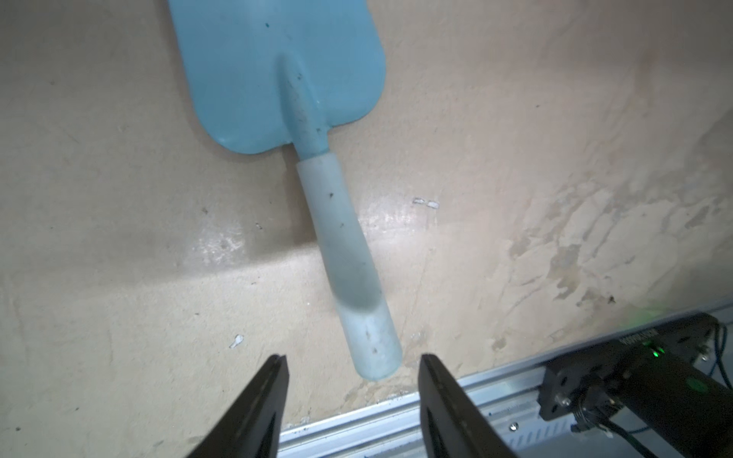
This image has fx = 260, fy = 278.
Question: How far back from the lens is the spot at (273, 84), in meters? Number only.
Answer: 0.095

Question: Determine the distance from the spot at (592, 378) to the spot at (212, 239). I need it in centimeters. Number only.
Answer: 32.7

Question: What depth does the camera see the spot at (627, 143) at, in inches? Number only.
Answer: 6.1

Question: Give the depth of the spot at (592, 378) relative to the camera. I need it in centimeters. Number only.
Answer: 23.1

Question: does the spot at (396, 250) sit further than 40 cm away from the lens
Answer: nope

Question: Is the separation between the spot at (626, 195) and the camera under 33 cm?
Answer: yep

